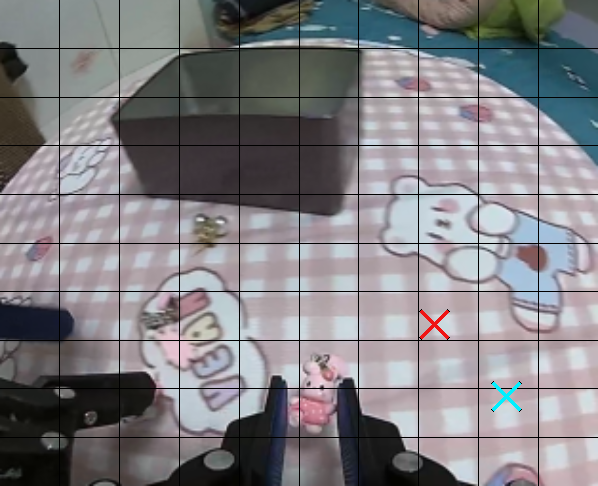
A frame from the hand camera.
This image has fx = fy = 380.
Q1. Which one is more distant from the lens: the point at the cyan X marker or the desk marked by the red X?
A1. the desk marked by the red X

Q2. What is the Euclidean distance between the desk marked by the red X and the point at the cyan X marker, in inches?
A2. 2.0 inches

